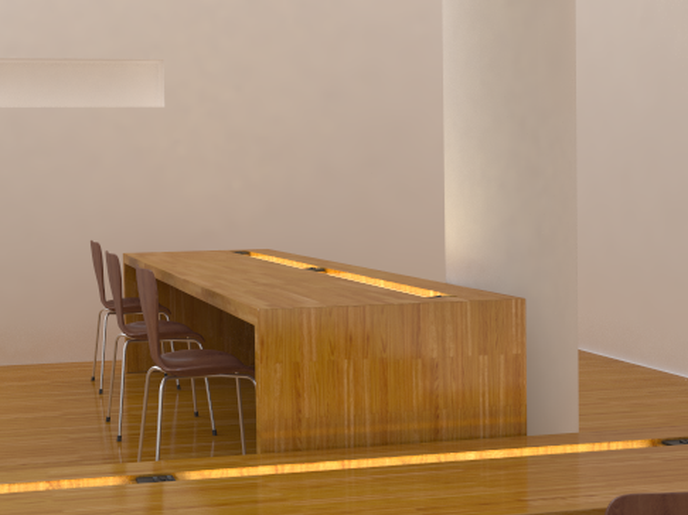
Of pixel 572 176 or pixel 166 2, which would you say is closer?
pixel 572 176

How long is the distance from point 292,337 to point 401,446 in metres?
0.41

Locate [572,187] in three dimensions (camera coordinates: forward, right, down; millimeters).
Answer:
(4058, 729, -225)

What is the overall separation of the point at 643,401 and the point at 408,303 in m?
2.31

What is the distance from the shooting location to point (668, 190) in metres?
6.14

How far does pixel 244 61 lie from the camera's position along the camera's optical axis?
22.8 ft

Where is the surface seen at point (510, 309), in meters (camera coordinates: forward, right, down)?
(3.49, 0.46, 0.14)

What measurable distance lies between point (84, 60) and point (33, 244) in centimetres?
104

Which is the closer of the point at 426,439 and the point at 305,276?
the point at 426,439

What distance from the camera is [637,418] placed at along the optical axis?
5.00m

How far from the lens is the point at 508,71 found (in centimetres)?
394

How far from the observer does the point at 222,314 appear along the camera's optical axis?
6455 mm

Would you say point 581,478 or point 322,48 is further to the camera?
point 322,48

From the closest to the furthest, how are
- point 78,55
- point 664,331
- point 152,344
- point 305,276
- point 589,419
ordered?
point 152,344 < point 305,276 < point 589,419 < point 664,331 < point 78,55

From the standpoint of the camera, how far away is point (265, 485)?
294 cm

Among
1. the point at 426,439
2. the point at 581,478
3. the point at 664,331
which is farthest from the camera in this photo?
the point at 664,331

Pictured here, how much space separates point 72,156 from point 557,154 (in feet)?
11.4

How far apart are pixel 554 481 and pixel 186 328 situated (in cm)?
232

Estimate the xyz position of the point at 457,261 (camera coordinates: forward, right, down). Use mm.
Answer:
(4070, 365, 11)

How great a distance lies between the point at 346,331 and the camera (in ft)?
11.0

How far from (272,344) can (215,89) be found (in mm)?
3818

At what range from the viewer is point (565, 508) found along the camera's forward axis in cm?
272

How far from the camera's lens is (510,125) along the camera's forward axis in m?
3.94
